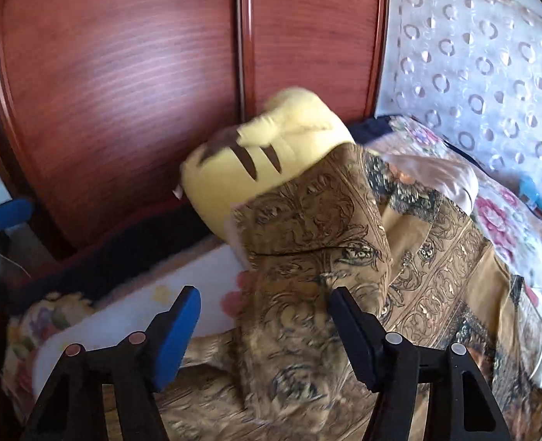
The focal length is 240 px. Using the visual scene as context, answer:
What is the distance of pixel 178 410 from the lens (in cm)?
9.7

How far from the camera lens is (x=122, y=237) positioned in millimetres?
486

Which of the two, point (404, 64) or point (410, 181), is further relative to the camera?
point (404, 64)

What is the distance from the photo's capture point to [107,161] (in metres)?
0.514

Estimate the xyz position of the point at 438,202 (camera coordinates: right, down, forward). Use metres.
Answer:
(0.157, -0.018, 0.185)

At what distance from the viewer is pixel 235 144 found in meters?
0.402

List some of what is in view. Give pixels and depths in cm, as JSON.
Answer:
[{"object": "brown patterned cloth", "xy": [314, 246], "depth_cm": 15.0}]

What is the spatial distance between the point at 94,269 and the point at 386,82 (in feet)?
7.035

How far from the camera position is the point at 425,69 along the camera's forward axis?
1.220 metres

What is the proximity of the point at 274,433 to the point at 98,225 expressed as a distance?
0.722 meters

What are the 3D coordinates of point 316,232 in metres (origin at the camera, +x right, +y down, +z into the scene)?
(0.029, 0.008, 0.154)

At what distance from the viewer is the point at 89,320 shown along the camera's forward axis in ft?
0.462

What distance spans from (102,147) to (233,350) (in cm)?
60.8

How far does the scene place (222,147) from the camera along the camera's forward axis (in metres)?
0.398

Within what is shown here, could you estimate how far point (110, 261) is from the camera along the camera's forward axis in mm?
444

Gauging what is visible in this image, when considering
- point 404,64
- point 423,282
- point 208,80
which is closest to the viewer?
point 423,282

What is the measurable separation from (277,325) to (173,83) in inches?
24.07

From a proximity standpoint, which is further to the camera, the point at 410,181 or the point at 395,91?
the point at 395,91
